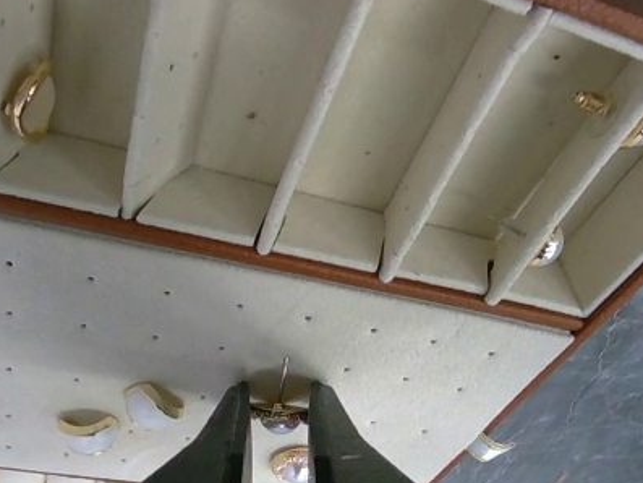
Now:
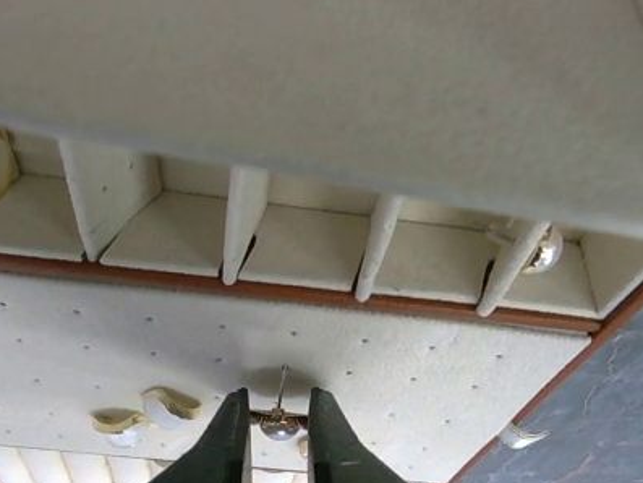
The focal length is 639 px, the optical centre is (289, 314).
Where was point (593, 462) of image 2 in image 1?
[566, 482]
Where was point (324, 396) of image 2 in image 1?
moved
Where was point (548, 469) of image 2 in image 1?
out of view
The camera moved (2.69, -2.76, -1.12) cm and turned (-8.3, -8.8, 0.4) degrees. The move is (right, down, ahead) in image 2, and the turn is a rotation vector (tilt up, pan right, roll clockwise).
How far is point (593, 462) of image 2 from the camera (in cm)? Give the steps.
In image 1: (566, 482)
Lens distortion: small
Corrected for the turn = (566, 482) rotated by (8.3, 8.8, -0.4) degrees = (683, 393)
Disparity in x = 683 - 593 = 90 px
Pixels from centre = 683 - 289 = 394 px
Depth = (focal length · move right - pixels from centre · move ahead) / disparity = (639 · 2.69 - 394 · (-1.12)) / 90 = (1718.91 - (-441.28)) / 90 = 2160.19 / 90 = 24.0 cm
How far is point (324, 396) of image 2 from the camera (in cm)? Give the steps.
In image 1: it moved, so can't triangulate
Depth by eye ≈ 13.2 cm
